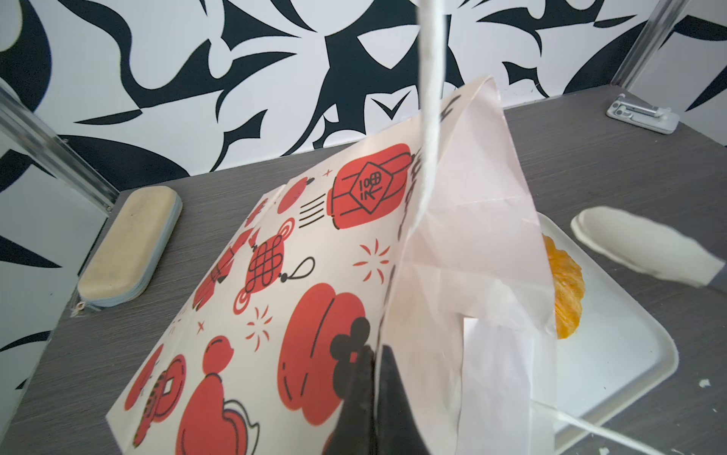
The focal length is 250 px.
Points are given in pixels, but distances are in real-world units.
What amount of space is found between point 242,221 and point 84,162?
326 mm

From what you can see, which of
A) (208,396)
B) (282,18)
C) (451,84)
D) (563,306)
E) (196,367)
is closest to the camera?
(208,396)

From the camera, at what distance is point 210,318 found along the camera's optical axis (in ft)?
0.59

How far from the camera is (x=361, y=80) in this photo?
49.1 centimetres

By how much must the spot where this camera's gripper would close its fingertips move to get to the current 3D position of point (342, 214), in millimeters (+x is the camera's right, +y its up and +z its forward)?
(-17, 53, 57)

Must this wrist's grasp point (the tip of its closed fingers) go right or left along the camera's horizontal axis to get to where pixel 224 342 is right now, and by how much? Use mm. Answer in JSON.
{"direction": "left", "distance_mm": 89}

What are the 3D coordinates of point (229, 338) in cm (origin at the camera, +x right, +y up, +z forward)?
(-8.6, -6.7, 15.2)

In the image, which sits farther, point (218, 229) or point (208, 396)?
point (218, 229)

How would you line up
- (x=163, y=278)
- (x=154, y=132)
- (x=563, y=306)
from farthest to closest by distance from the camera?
1. (x=154, y=132)
2. (x=163, y=278)
3. (x=563, y=306)

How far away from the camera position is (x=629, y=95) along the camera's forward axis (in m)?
0.57

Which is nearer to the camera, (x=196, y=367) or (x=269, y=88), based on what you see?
(x=196, y=367)

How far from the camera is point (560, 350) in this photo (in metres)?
0.28

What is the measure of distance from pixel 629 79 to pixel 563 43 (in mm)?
234

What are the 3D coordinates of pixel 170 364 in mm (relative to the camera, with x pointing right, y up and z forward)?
(-148, -100, 185)

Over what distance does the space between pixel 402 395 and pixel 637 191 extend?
0.55m

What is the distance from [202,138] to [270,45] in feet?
0.70

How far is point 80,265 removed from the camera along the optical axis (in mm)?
443

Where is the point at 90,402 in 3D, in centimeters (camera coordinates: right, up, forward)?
(-31.3, -19.2, 28.1)

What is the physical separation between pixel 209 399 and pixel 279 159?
0.44m

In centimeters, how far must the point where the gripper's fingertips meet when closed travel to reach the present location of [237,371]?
8.0

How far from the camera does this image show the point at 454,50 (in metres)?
0.50

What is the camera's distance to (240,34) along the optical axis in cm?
39.6

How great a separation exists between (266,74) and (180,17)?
0.13 meters

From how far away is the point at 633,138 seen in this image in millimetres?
489

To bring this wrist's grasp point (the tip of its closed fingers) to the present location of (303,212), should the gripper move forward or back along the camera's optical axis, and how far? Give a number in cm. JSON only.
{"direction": "forward", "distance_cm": 8.9}

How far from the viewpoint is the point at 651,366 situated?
0.27 metres

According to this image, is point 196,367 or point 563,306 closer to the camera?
point 196,367
